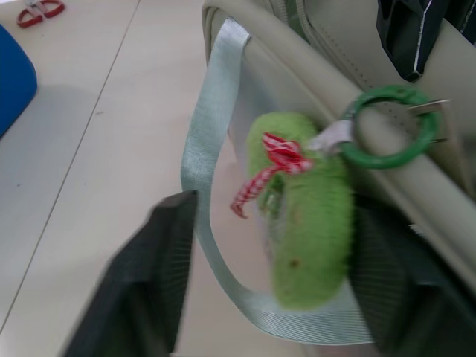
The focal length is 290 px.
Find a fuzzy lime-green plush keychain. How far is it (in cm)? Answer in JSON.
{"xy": [313, 212], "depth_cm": 7.7}
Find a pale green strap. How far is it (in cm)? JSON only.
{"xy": [197, 171], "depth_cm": 13.7}
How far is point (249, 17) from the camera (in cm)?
10.4
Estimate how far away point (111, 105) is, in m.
0.354
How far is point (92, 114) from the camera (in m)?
0.351
